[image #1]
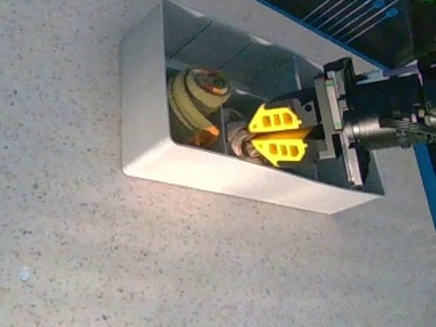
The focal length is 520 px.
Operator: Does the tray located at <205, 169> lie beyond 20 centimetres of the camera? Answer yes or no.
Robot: Yes.
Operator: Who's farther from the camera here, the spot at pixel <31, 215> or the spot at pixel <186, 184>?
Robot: The spot at pixel <186, 184>.
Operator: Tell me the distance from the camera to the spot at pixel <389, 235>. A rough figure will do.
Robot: 74 centimetres.
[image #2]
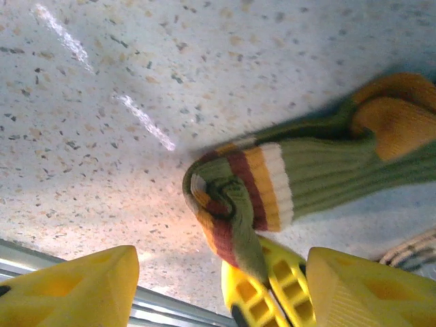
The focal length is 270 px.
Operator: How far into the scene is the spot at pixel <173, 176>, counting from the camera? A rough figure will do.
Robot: 15 centimetres.
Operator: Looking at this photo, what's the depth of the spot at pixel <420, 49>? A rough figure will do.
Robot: 12 centimetres.
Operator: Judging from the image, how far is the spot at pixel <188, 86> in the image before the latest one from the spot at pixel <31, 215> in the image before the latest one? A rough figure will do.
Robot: 17 centimetres.
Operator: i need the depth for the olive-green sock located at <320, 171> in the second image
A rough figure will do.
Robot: 15 centimetres.
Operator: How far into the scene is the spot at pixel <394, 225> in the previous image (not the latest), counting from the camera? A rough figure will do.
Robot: 75 centimetres.
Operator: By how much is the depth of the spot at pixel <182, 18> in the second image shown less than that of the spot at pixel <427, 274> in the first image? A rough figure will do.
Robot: 67 centimetres.
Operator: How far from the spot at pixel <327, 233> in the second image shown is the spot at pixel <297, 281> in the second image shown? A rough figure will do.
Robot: 10 centimetres.
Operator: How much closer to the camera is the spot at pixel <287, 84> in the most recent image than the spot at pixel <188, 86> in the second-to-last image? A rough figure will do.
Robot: 34 centimetres.
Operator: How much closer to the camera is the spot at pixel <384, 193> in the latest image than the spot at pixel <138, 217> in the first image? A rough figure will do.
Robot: 27 centimetres.
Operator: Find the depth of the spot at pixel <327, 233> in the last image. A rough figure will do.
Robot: 24 centimetres.
